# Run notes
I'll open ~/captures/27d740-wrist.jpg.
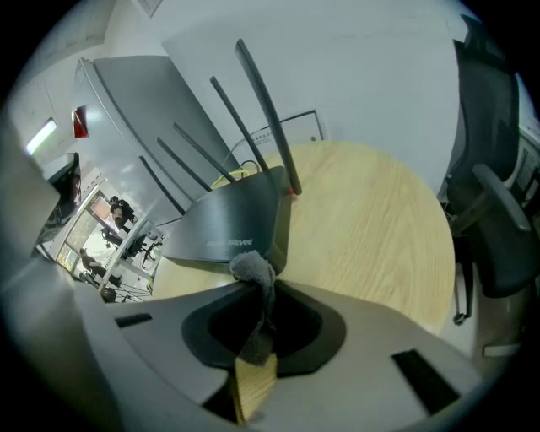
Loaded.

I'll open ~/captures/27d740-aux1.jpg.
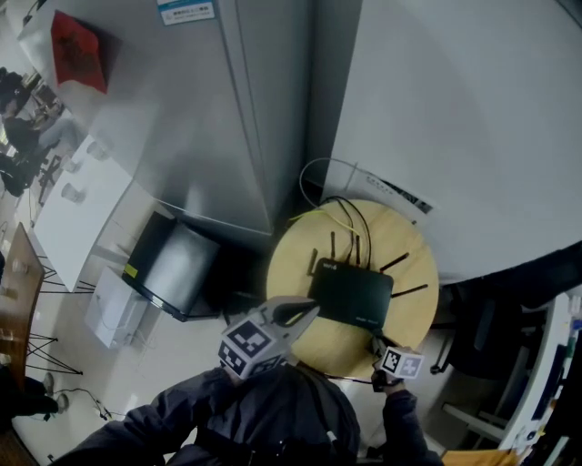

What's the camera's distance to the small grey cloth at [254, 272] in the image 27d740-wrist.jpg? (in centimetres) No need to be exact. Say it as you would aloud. Ten centimetres.
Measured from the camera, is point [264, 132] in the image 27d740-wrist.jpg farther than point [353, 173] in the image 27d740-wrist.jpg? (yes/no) Yes.
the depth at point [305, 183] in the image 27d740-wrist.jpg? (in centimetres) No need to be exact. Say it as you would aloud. Twenty-three centimetres.
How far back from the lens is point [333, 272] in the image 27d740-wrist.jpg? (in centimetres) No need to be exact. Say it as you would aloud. Eleven centimetres.
